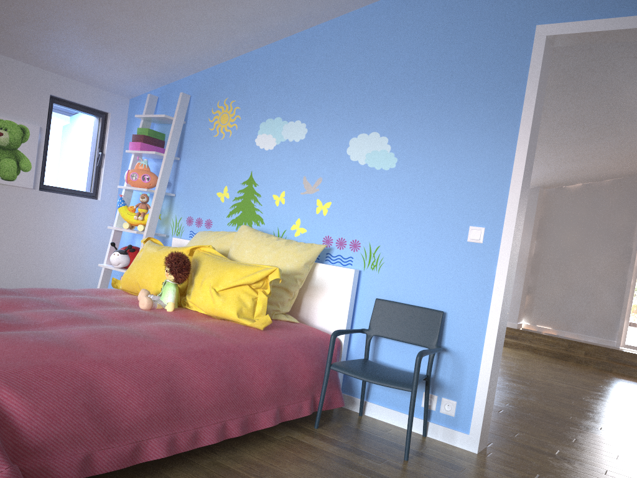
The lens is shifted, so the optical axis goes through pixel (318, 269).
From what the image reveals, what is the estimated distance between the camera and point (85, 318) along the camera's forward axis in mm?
2351

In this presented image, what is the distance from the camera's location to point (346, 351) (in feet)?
10.4

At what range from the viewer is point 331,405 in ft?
9.49

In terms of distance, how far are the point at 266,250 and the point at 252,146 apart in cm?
89

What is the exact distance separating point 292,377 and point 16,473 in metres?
1.36

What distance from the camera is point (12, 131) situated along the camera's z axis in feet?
12.3

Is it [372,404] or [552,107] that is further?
[552,107]

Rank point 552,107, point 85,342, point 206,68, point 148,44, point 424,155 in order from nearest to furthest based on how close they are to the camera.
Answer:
point 85,342 < point 424,155 < point 148,44 < point 206,68 < point 552,107

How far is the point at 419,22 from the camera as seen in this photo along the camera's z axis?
9.96 ft

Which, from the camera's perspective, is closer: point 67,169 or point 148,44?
point 148,44

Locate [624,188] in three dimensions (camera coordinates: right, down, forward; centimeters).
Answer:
(456, -121, 820)

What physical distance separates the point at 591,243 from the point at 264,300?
7160 millimetres

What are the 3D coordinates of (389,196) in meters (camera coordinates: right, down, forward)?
(0.40, -0.41, 3.10)

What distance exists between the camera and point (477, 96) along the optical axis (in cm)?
284

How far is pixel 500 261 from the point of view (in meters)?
2.73

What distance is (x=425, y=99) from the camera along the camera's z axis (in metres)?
3.00

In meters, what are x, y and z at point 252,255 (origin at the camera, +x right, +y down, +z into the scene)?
(-0.38, -0.08, 3.17)

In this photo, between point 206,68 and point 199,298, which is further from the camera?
point 206,68

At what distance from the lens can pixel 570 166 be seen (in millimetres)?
7375

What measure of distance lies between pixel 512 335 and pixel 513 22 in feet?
22.1

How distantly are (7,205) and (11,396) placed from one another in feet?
8.72

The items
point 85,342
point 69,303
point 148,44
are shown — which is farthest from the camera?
point 148,44

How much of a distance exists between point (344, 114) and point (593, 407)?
13.0ft
